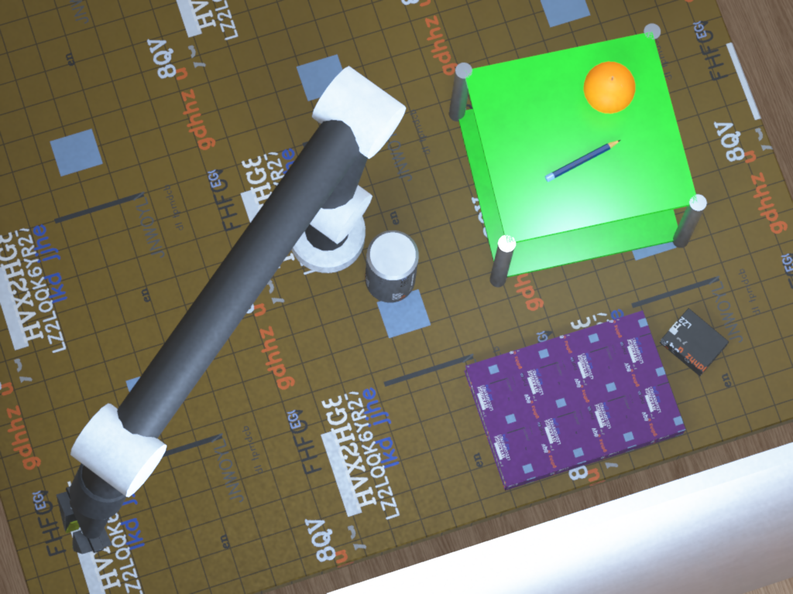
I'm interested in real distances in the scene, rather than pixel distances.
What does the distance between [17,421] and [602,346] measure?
762 mm

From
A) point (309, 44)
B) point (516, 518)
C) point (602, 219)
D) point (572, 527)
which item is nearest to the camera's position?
point (572, 527)

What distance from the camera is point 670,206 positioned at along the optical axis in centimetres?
355.7

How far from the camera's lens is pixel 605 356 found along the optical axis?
143.90 inches

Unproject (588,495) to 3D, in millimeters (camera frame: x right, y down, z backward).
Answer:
(309, 319, -4524)

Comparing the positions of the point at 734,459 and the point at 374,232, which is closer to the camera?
the point at 374,232

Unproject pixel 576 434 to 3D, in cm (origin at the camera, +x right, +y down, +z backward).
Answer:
(23.2, 17.7, -362.8)

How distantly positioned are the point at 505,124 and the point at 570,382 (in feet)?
1.138

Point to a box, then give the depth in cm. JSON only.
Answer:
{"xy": [694, 342], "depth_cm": 366.6}

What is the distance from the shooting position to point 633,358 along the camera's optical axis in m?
3.656

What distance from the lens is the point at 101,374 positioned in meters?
3.657

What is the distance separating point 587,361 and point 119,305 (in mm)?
614

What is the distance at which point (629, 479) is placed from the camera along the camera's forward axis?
14.873 ft

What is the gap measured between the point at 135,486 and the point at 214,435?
0.341 m

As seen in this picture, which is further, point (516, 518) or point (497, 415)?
point (516, 518)

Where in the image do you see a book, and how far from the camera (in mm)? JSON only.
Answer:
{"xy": [574, 400], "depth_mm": 3639}

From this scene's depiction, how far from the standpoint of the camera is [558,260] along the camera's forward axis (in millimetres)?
3708

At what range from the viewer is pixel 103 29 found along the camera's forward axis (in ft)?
12.394

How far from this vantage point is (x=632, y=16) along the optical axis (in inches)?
149.83
